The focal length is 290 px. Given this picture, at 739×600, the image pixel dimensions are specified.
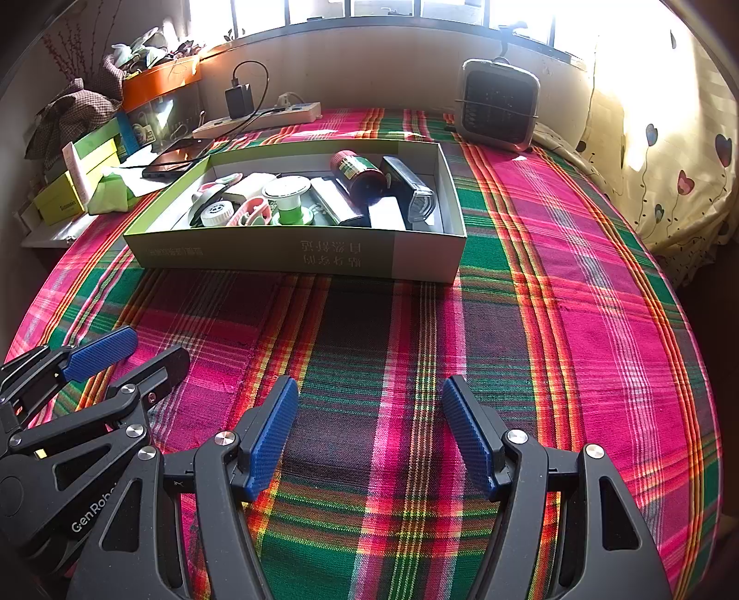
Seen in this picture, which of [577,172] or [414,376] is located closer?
[414,376]

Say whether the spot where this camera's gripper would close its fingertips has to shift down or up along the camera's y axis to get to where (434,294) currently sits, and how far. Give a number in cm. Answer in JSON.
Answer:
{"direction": "up", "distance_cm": 4.5}

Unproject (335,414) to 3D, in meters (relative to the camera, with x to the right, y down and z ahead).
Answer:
(-0.014, 0.045, 0.117)

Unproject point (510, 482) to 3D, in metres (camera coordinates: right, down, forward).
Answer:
(0.037, 0.045, 0.058)

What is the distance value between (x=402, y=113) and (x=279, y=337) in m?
0.495

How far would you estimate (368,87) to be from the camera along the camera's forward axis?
0.456 meters

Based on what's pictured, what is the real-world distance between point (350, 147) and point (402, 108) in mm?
374

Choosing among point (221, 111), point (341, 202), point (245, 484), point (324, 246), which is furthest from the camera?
point (221, 111)

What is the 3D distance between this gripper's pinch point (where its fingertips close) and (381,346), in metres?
0.021

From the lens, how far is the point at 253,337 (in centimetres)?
14.1

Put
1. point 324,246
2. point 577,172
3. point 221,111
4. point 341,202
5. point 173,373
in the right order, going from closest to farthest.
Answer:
point 173,373
point 324,246
point 341,202
point 577,172
point 221,111

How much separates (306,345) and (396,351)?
4.4 centimetres

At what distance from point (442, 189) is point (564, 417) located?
0.180 m

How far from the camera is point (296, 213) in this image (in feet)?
0.617

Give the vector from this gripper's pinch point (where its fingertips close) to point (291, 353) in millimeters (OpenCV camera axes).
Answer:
(-39, -15, 6)

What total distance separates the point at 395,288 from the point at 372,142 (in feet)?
0.513

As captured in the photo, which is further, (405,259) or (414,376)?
(405,259)

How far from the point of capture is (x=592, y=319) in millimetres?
143

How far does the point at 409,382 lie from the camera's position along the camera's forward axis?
12.6cm

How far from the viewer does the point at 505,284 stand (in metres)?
0.162

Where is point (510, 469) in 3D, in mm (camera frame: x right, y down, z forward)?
(40, 44, 63)

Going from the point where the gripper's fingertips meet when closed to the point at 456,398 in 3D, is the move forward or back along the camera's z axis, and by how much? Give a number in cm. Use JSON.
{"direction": "back", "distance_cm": 3.0}

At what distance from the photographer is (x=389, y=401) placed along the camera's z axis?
120 millimetres

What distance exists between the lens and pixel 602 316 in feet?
0.475

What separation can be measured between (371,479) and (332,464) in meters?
0.017

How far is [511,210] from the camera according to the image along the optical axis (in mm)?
218
